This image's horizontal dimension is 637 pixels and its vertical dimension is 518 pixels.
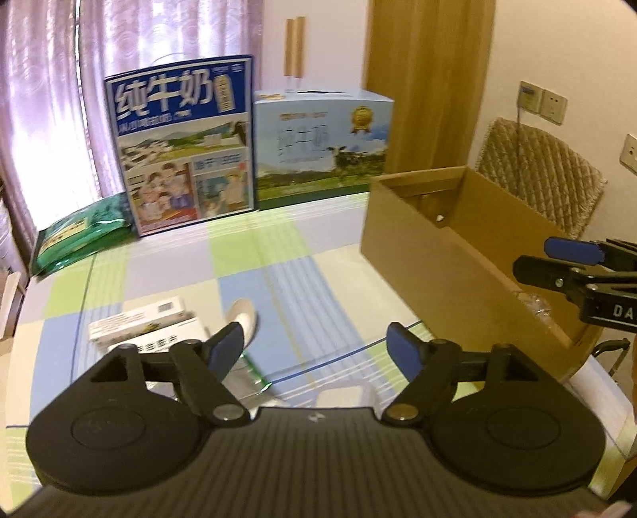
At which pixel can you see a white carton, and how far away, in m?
(137, 321), 0.282 m

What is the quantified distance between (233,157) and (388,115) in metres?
0.300

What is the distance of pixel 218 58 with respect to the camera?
1.098 ft

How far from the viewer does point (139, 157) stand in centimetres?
36.5

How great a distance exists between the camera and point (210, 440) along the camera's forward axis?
0.165ft

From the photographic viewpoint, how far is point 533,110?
599 mm

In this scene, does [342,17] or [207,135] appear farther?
[342,17]

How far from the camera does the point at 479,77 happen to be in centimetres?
69.2

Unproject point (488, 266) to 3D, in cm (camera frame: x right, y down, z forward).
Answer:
(29.1, 1.6, 44.0)

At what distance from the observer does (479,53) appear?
0.635 metres

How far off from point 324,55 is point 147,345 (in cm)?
79.0

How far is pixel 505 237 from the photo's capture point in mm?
404

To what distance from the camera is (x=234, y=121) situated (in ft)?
1.331

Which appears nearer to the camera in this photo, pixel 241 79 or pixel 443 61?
pixel 241 79

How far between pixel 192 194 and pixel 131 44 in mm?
995

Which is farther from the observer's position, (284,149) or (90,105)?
(90,105)

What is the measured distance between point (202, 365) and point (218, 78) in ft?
1.342

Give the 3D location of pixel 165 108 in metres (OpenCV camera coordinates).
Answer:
(-0.213, -0.209, 0.341)
